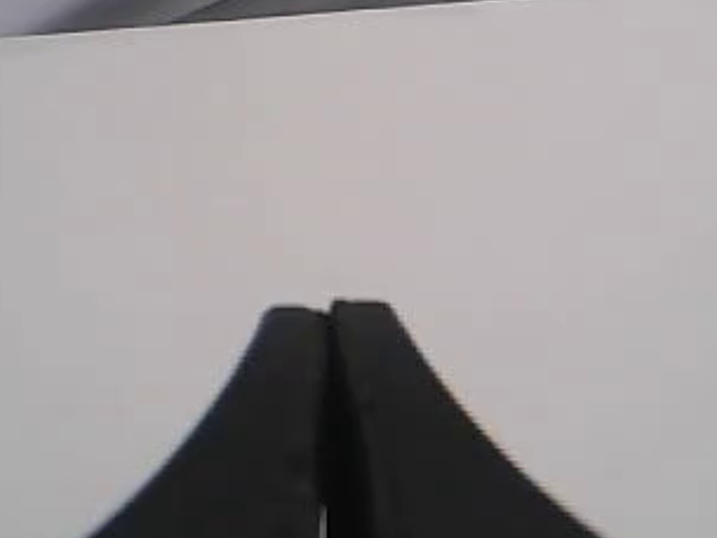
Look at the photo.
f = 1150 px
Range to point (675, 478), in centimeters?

About 36.3 centimeters

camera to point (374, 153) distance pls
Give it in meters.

About 0.537 meters

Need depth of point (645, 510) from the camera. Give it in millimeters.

About 354 millimeters

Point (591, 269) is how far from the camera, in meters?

About 0.448 meters

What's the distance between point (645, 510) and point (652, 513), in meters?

About 0.002 meters

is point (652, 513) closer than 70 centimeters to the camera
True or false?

True

